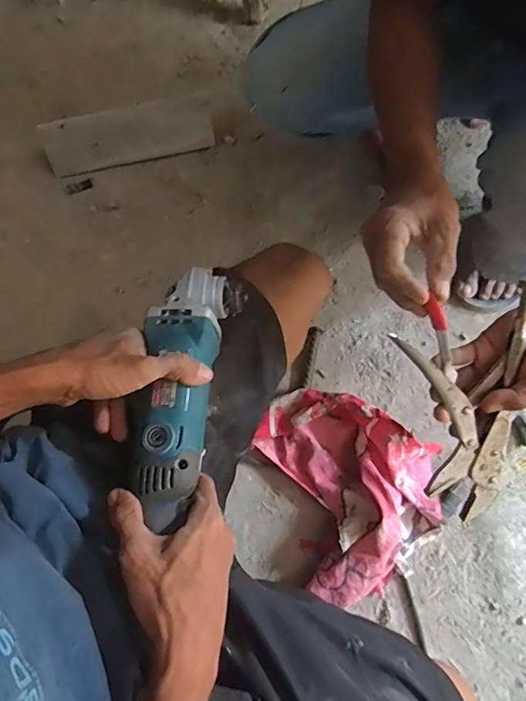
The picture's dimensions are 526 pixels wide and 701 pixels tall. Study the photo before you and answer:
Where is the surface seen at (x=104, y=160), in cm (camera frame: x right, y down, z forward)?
(-31.2, -37.3, 88.6)

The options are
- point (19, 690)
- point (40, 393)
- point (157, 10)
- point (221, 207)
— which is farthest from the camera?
point (157, 10)

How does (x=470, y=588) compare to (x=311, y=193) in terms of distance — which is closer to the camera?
(x=470, y=588)

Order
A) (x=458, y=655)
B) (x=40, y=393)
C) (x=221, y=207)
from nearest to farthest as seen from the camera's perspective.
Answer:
(x=40, y=393), (x=458, y=655), (x=221, y=207)

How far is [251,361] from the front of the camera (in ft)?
1.72

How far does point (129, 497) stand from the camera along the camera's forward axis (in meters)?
0.37

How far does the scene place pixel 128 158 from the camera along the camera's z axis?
2.939ft

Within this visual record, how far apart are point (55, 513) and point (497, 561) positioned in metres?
0.61

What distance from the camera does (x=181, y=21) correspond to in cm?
104.7

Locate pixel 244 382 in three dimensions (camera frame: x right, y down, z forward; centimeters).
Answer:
(-2.1, 3.5, 51.9)

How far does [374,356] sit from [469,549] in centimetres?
31.0

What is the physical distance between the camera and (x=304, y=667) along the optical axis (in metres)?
0.43

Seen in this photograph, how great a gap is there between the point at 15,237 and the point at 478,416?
80.8 centimetres

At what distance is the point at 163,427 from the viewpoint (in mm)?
383

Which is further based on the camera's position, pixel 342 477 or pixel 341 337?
pixel 341 337

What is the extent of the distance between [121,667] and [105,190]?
0.80m

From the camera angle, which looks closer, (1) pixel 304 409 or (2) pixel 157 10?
(1) pixel 304 409

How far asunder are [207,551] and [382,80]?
0.48 metres

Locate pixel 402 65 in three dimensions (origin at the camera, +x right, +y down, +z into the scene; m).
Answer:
(0.139, -0.285, 0.468)

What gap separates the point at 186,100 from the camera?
85.9cm

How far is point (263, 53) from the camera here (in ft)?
2.15

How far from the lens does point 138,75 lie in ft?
3.25

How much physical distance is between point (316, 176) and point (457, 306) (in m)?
0.36
